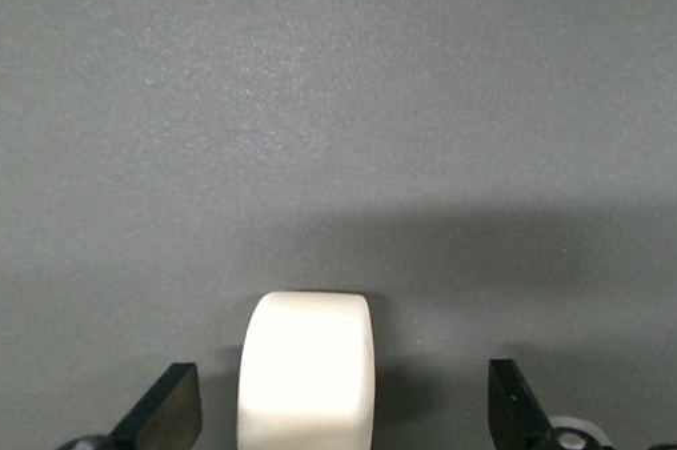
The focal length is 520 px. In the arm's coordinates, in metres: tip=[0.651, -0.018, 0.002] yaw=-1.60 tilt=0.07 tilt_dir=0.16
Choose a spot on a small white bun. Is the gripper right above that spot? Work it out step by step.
Small white bun: at (307, 396)
Going straight down, the gripper lands at: (346, 396)
Error right in the picture ≈ -0.007 m
Error up in the picture ≈ 0.012 m
Picture right, in the arm's axes = (cos(yaw), sin(yaw)) = (cos(-1.60), sin(-1.60)) = (-0.029, -1.000)
Picture up, in the arm's axes = (-sin(yaw), cos(yaw)) = (1.000, -0.029)
Move = error right × picture right + error up × picture up = -0.007 × (-0.029, -1.000) + 0.012 × (1.000, -0.029) = (0.012, 0.007) m
Target = tip + move = (0.651, -0.018) + (0.012, 0.007) = (0.663, -0.011) m
Length of the move = √(0.012² + 0.007²) = 0.014 m
Lined up (within 0.02 m)? 0.014 < 0.02, so yes
